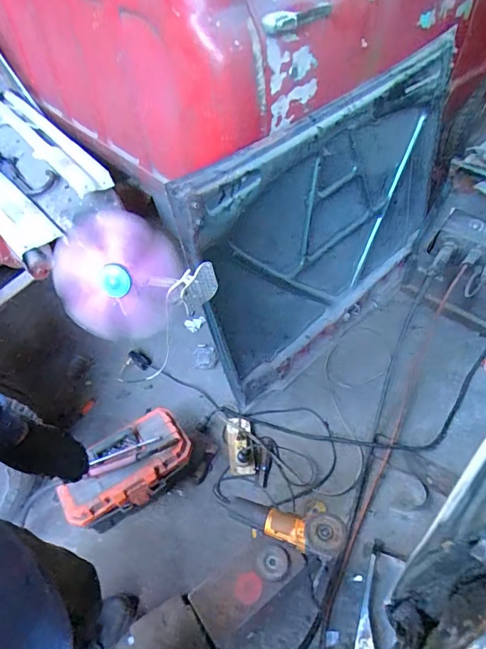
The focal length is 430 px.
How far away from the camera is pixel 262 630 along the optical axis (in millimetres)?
1159

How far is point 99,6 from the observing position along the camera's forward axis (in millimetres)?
1081

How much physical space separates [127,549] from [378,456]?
84.6 centimetres

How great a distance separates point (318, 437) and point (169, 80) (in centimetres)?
118.4

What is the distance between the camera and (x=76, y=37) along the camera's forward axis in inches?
49.83

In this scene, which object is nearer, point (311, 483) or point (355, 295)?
point (311, 483)

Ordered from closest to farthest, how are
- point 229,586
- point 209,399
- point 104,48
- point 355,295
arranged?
point 229,586
point 104,48
point 209,399
point 355,295

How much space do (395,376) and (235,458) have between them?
0.703 meters

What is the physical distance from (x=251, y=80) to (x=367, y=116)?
48.5 cm

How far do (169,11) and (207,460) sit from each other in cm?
125.1

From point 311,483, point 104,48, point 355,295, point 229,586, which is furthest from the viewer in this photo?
point 355,295

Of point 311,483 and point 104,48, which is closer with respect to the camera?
point 104,48

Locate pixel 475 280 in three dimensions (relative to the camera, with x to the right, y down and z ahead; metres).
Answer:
(0.831, -0.157, 1.549)

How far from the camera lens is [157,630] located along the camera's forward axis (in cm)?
116.2

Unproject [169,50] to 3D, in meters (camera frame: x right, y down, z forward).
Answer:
(-0.166, -0.623, 0.985)

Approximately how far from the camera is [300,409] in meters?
1.590

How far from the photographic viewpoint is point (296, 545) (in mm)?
1005

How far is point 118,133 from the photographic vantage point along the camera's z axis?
1.435m

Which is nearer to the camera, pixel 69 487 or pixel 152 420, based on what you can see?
pixel 69 487

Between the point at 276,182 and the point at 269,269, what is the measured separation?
256 mm

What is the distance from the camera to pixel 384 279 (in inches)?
74.32

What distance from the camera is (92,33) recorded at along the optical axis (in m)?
1.184

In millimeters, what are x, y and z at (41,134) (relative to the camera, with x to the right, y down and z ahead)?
(-680, -641, 1464)
